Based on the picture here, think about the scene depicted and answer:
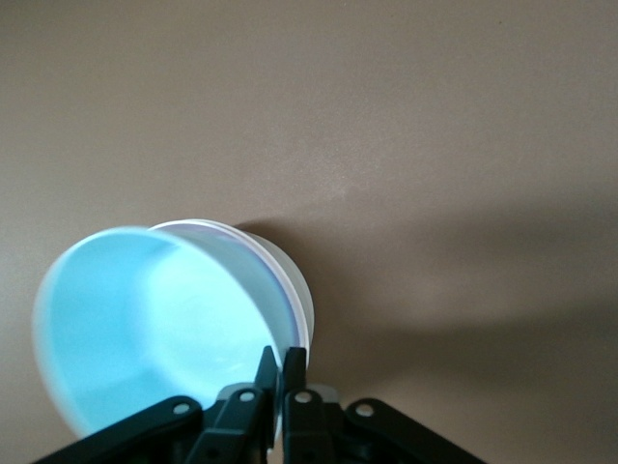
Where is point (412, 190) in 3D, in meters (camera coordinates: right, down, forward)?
(0.055, -0.023, 0.202)

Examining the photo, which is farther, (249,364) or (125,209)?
(125,209)

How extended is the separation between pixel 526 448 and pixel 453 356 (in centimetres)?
5.9

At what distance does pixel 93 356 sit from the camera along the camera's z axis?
0.592 ft

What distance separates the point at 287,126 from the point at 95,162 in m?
0.149

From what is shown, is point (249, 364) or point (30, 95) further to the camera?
point (30, 95)

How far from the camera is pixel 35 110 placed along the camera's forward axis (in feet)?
0.918

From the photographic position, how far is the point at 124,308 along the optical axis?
19.4cm

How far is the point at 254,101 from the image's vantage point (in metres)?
0.225

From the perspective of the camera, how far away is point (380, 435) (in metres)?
0.099

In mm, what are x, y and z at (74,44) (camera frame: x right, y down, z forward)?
(-169, -134, 264)

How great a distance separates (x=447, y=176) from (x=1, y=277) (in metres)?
0.353

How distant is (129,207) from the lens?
0.853 ft

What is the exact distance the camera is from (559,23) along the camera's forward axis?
0.175 meters

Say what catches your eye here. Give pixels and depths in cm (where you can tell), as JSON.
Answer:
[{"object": "pink bowl", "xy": [290, 307], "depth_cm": 17.5}, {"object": "white bowl", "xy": [297, 280]}]

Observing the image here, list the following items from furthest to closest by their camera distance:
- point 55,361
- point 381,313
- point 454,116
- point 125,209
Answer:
point 125,209, point 381,313, point 454,116, point 55,361

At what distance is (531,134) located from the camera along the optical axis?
0.598 ft

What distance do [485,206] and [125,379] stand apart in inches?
8.02
